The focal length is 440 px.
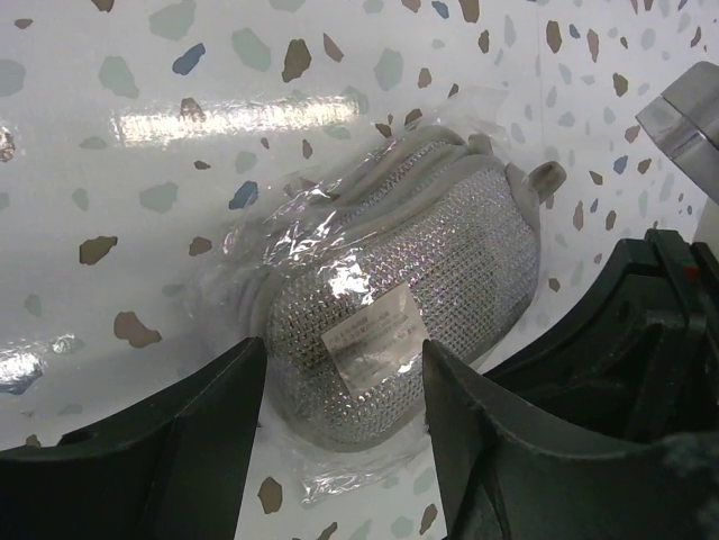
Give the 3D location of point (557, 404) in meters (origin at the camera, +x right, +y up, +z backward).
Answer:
(0.073, -0.050, -0.166)

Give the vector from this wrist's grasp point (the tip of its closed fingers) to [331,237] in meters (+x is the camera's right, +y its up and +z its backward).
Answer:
(-0.005, 0.038, -0.017)

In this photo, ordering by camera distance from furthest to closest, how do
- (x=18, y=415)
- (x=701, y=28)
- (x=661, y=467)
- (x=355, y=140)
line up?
1. (x=701, y=28)
2. (x=355, y=140)
3. (x=18, y=415)
4. (x=661, y=467)

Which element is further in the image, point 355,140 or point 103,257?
point 355,140

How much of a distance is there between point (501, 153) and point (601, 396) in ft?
0.53

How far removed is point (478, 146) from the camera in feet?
0.69

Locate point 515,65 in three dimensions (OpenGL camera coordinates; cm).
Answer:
(8.9, 12.4, -26.0)

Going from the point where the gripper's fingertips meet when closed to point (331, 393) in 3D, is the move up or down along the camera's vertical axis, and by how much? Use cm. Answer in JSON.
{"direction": "down", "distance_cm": 2.0}

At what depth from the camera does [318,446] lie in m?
0.18

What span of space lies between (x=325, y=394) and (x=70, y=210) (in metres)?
0.12

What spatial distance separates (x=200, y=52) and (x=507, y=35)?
176 millimetres

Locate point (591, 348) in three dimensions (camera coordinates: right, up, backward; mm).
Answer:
(80, -27, -156)

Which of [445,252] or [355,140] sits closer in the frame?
[445,252]

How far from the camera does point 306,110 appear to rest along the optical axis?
0.661 ft

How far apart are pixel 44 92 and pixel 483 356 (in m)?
0.20

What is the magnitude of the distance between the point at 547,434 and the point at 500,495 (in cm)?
1.2

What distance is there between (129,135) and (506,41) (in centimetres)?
21.1

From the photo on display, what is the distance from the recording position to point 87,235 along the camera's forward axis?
16.6 centimetres

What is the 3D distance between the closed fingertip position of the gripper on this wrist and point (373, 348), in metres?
0.02

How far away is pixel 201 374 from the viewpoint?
10.8 centimetres

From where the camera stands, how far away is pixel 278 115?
19.5cm

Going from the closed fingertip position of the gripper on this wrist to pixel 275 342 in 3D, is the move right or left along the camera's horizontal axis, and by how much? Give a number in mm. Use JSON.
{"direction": "left", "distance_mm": 24}

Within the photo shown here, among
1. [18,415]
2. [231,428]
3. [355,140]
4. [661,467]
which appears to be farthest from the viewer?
[355,140]

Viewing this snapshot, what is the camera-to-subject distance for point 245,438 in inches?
4.72

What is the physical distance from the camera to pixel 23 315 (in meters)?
0.16

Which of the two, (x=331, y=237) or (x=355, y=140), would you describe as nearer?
(x=331, y=237)

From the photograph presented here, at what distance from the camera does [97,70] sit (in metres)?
0.16
